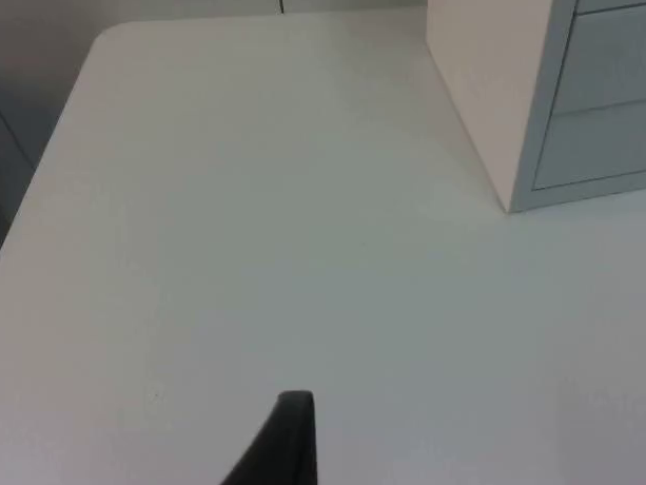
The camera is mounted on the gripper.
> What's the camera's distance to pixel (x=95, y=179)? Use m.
about 0.589 m
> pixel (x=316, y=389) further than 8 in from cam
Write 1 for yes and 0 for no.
1
